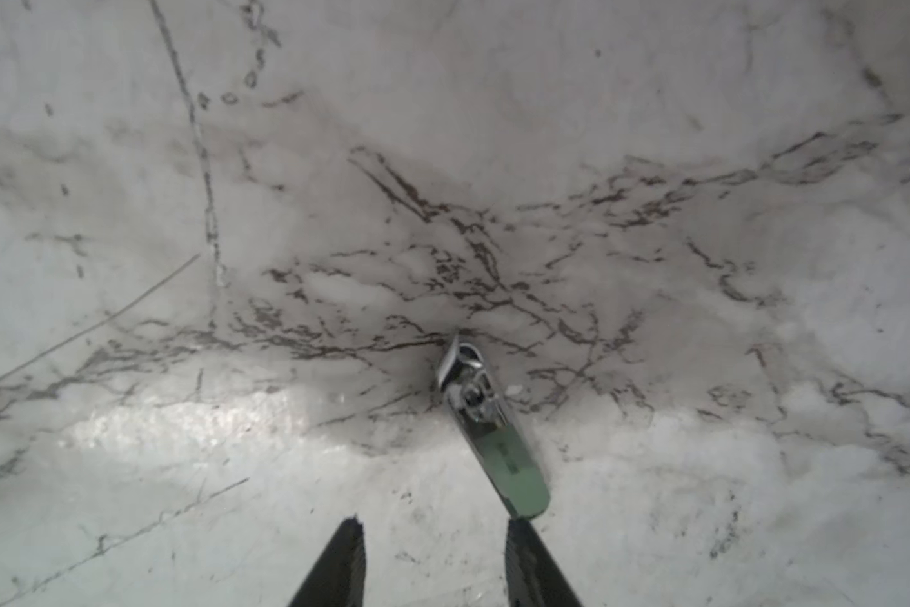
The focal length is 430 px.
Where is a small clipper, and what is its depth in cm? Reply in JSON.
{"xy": [464, 377], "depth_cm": 10.6}
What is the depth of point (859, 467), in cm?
14.0
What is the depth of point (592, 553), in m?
0.14
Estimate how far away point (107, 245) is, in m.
0.09
